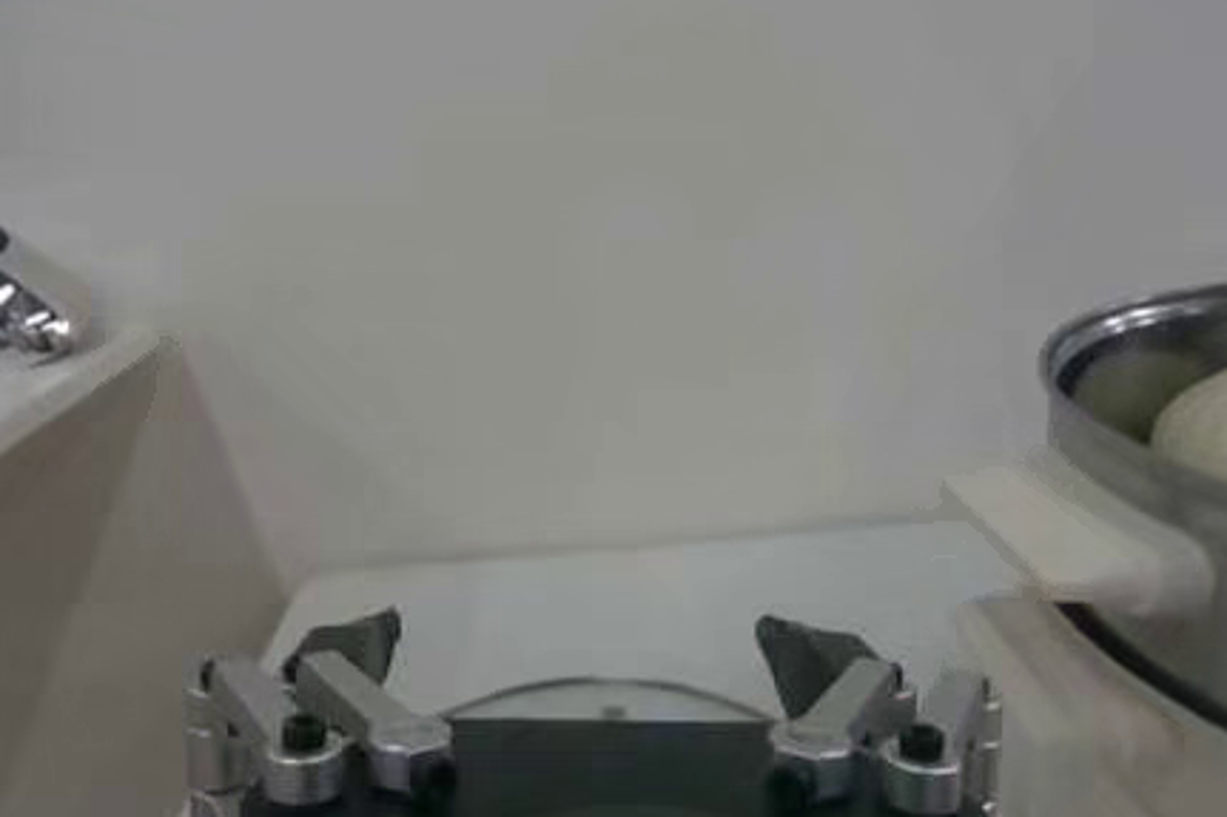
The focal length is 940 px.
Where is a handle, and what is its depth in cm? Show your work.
Pixel: (1100, 556)
Endpoints: (970, 474), (1189, 611)
Span in pixels = sqrt((1189 - 970)^2 + (611 - 474)^2) = 258 px
True span: about 7.8 cm
Distance from the camera = focal length * true span / span in pixels = 940 * 7.8 / 258 = 28.4 cm
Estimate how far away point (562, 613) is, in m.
0.619
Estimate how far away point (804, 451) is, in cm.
66.9
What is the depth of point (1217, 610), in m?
0.258
